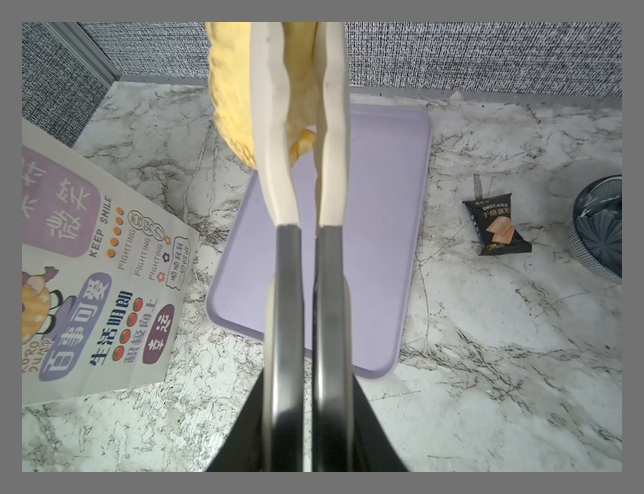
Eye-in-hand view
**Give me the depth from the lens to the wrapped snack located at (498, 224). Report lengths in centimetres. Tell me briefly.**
The wrapped snack located at (498, 224) sits about 31.8 cm away.

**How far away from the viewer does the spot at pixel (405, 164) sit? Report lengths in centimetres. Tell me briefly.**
Roughly 38.8 cm from the viewpoint.

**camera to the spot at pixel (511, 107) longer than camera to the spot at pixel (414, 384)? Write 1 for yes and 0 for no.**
1

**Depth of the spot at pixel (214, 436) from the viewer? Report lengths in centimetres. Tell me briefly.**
The camera is 31.6 cm from the spot at pixel (214, 436).

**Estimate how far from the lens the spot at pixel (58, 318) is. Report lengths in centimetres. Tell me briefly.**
Maybe 21.5 cm.

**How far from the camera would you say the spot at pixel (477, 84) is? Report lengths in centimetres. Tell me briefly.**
Depth: 42.5 cm.

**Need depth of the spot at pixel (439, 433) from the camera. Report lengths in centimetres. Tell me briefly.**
Around 28.6 cm.

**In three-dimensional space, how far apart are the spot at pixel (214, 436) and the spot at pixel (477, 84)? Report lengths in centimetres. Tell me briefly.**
Approximately 62.6 cm.

